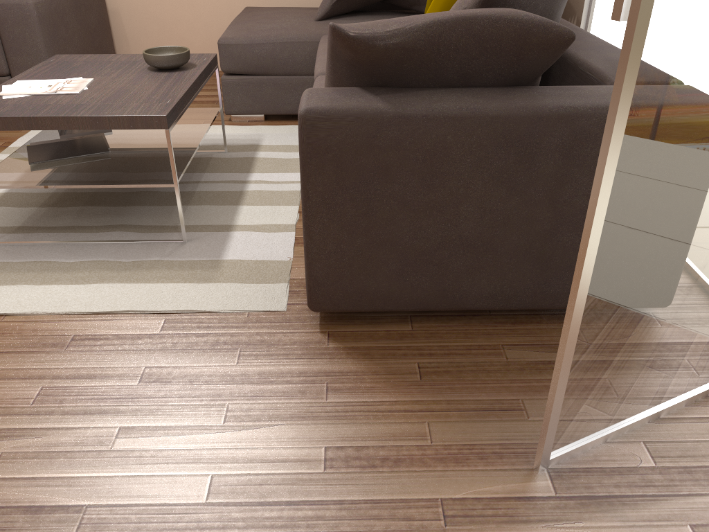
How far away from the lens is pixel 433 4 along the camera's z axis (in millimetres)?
2797

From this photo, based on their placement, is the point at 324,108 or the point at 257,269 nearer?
the point at 324,108

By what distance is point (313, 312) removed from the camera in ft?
7.18

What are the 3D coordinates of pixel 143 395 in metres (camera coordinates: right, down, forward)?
(-0.63, 0.38, 1.82)

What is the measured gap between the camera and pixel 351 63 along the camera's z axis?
6.10 ft

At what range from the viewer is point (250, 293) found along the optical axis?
2286 millimetres

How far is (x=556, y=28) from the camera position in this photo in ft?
5.68

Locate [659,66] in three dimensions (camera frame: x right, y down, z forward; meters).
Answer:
(0.55, -0.36, 1.10)

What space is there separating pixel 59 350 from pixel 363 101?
126 centimetres

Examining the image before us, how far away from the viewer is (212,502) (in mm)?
1495

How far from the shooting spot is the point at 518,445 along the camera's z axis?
1.65 m

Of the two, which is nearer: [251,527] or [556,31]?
[251,527]

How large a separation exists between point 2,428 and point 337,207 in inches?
44.6

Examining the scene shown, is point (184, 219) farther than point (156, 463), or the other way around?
point (184, 219)

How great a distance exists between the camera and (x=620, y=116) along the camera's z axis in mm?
1104

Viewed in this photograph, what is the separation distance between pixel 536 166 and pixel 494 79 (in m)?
0.31

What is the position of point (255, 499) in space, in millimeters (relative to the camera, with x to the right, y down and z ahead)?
(-243, 571, 1501)

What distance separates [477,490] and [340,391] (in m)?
0.50

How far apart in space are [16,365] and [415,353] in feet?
4.15

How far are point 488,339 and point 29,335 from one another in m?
1.54

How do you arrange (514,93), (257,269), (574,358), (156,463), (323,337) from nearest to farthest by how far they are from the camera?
1. (574,358)
2. (156,463)
3. (514,93)
4. (323,337)
5. (257,269)

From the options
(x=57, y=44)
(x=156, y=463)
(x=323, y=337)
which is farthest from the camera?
(x=57, y=44)

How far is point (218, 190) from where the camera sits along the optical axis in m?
3.09
